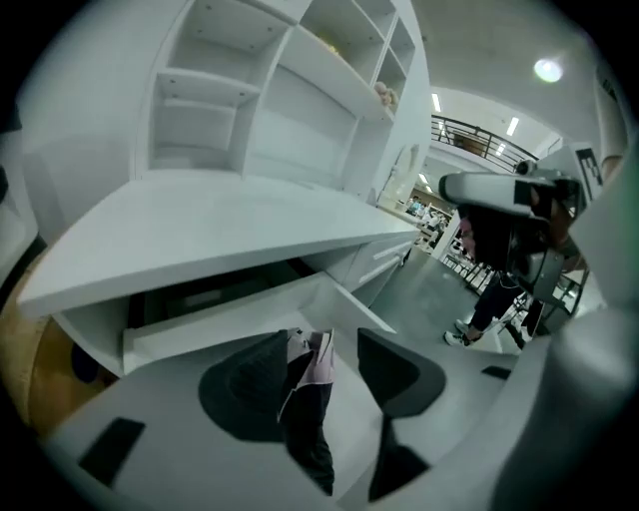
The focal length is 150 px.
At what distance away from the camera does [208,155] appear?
1.301 ft

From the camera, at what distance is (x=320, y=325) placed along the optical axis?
1.012 feet

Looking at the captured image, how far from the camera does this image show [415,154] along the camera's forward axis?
1.326 metres

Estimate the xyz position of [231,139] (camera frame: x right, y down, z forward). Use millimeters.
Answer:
(-317, -429, 407)

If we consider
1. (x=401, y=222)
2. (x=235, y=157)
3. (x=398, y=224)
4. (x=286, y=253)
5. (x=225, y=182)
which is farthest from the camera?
(x=401, y=222)

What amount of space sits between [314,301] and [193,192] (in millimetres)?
319

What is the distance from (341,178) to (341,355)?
37.20 inches

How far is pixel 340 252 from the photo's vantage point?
0.303m

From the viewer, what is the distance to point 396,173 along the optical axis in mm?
1281

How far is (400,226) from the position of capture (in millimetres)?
520

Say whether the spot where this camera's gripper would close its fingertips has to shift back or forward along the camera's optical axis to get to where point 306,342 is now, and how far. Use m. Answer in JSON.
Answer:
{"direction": "forward", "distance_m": 0.085}

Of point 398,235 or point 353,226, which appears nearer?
point 353,226

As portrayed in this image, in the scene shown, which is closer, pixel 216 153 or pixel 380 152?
pixel 216 153

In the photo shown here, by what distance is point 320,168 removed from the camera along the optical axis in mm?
766

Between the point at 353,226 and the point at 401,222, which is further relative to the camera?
the point at 401,222

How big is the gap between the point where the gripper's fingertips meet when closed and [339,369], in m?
0.204

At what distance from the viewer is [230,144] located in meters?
0.417

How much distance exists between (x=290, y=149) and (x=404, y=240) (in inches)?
24.96

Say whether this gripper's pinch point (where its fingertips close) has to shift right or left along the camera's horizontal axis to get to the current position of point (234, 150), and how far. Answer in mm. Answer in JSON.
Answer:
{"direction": "left", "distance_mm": 287}

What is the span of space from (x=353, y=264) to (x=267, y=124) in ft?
2.126

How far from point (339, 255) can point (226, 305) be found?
22.3 centimetres

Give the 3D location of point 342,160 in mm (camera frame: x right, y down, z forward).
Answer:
(141, -613, 829)

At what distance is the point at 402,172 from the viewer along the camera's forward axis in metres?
1.361

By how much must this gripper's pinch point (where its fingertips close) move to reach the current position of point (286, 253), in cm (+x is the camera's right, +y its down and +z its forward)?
(-4.2, -6.0, 4.0)

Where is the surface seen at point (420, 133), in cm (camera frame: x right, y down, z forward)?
(114.2, -143.5, 122.5)

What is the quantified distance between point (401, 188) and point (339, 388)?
1.940 m

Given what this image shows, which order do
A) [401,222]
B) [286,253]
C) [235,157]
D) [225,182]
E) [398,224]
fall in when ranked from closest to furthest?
[286,253] → [225,182] → [235,157] → [398,224] → [401,222]
